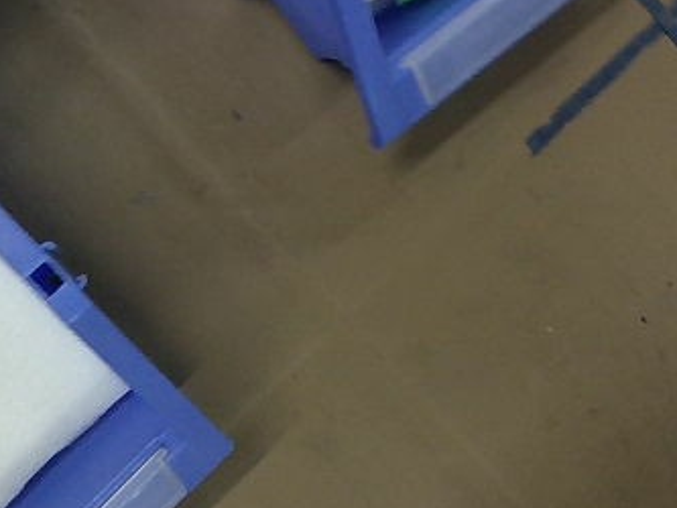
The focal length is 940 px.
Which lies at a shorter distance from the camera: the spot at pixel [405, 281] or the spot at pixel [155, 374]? The spot at pixel [155, 374]
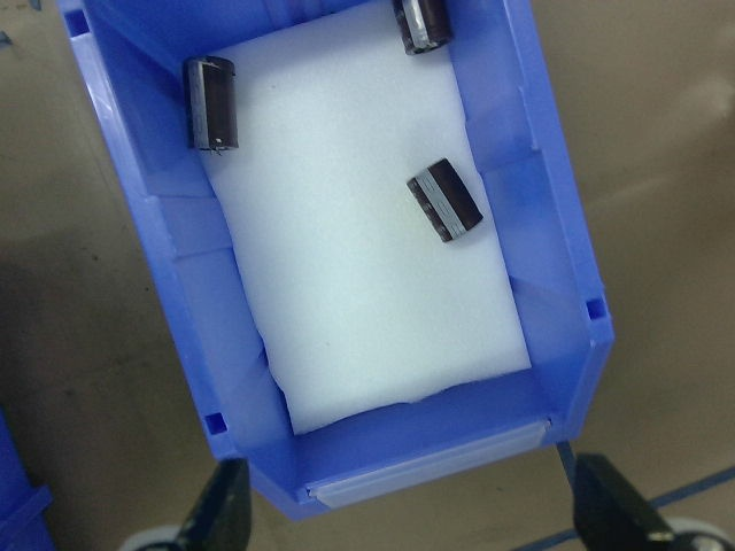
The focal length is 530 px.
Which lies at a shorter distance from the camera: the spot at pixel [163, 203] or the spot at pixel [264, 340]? The spot at pixel [163, 203]
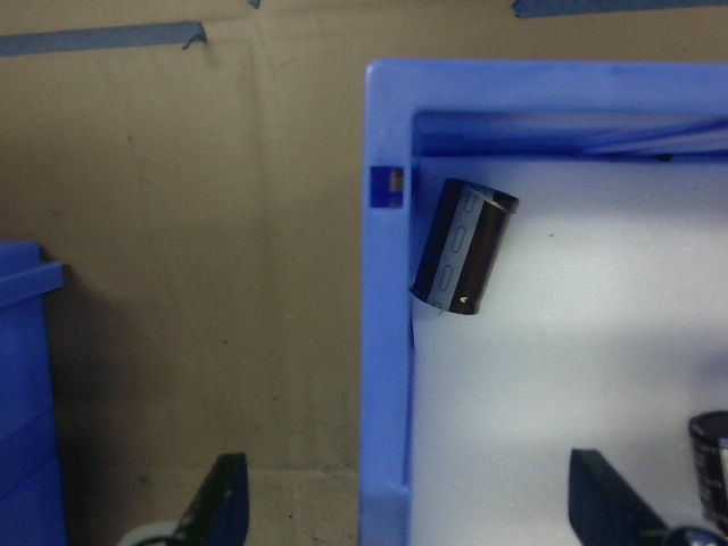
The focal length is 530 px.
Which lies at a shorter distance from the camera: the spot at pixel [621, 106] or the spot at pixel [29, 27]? The spot at pixel [621, 106]
